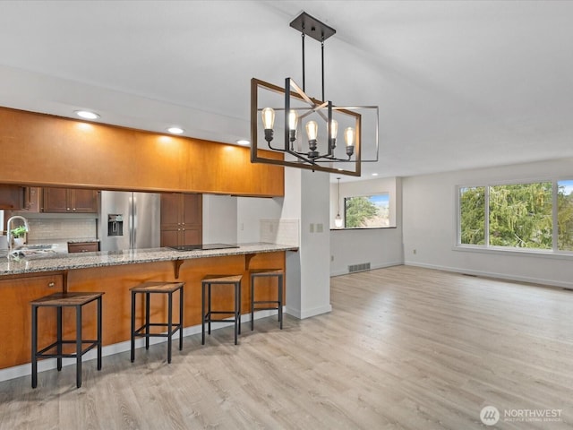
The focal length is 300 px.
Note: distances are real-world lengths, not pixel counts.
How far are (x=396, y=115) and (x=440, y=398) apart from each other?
2606 millimetres

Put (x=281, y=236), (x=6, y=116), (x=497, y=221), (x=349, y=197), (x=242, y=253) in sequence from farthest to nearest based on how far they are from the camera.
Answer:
(x=349, y=197), (x=497, y=221), (x=281, y=236), (x=242, y=253), (x=6, y=116)

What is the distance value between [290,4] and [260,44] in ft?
1.36

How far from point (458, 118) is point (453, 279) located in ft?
12.7

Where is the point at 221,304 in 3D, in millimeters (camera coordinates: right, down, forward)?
(-752, 1033, 3525)

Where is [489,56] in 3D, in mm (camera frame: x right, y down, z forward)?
(1366, -1064, 2049)

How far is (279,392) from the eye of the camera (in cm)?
219

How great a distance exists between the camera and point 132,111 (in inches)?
105

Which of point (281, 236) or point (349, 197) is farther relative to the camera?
point (349, 197)

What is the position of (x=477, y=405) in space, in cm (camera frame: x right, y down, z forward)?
(128, 127, 204)

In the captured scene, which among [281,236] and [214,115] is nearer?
[214,115]

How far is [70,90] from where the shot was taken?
2391 millimetres

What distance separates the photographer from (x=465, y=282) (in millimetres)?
5809

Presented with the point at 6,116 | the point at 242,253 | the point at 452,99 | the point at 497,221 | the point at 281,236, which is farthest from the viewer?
the point at 497,221

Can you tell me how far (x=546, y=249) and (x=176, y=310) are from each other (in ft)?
21.4

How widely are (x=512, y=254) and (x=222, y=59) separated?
6523 millimetres

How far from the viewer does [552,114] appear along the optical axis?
3.14 metres

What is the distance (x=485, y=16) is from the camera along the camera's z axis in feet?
5.36

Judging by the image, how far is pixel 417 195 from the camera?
25.2 feet

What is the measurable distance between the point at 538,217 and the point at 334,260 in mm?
3950

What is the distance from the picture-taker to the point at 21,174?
2426 millimetres

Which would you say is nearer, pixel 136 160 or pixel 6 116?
pixel 6 116

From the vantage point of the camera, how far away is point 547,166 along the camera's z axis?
18.4 ft
